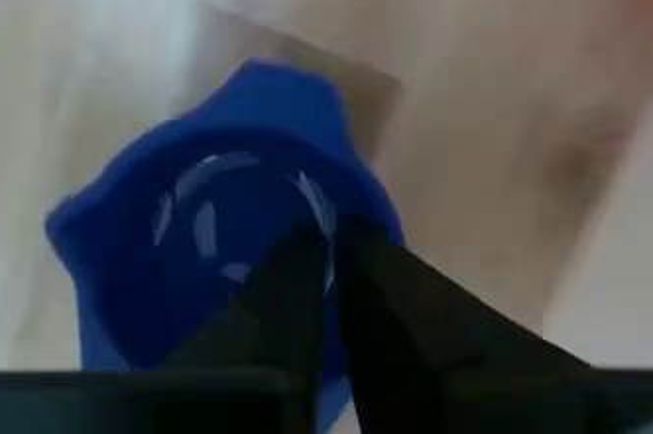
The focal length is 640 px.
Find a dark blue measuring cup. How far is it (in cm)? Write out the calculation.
Location: (248, 167)
Opposite edges: (72, 279), (348, 141)
Span in the image = √((348 − 72)² + (279 − 141)²) = 309 px
Actual span ≈ 5.1 cm
Distance from the camera = focal length × actual span / span in the image = 640 × 5.1 / 309 = 10.6 cm
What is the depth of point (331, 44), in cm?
11.6
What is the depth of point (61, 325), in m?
0.128
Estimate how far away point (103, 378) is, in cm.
3.6
